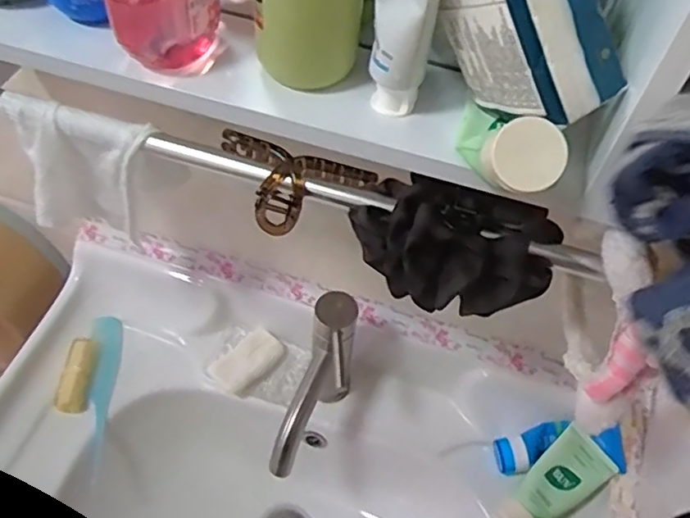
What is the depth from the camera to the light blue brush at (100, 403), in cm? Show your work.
Edge pixels: (100, 317), (93, 482)
Real size across the line of sight ≈ 19.5 cm
Size in pixels = √((100 - 93)² + (482 - 317)²) = 165 px
Focal length ≈ 620 px
Depth = focal length · real size / size in pixels = 620 · 19.5 / 165 = 73.3 cm
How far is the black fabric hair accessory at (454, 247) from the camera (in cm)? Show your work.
Edge pixels: (349, 220), (552, 276)
Real size across the line of sight ≈ 15.2 cm
Size in pixels = √((552 - 349)² + (276 - 220)²) = 211 px
Depth = focal length · real size / size in pixels = 620 · 15.2 / 211 = 44.7 cm
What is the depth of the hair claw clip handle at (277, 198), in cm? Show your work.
Edge pixels: (292, 159), (269, 235)
Real size across the line of sight ≈ 5.9 cm
Size in pixels = √((292 - 269)² + (235 - 159)²) = 79 px
Depth = focal length · real size / size in pixels = 620 · 5.9 / 79 = 46.3 cm
